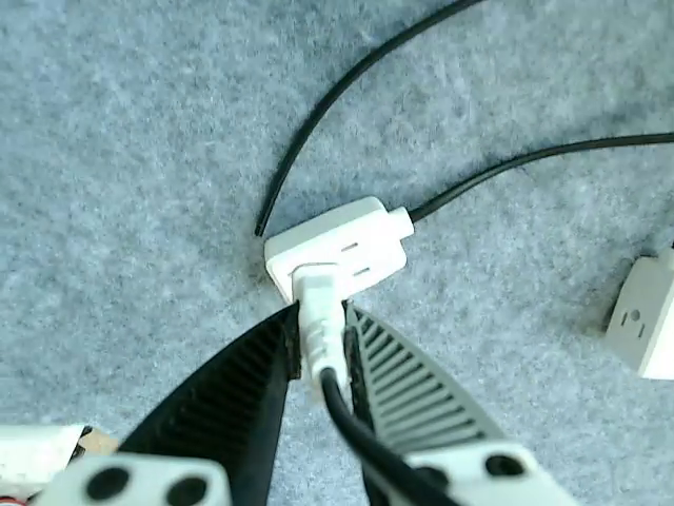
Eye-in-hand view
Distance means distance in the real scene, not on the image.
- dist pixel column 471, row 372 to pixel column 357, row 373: 15.4 cm
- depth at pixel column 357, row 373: 10.5 cm
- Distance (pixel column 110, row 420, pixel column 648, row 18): 27.8 cm
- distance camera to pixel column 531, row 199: 19.6 cm
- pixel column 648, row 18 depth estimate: 16.7 cm
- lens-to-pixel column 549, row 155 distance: 18.4 cm
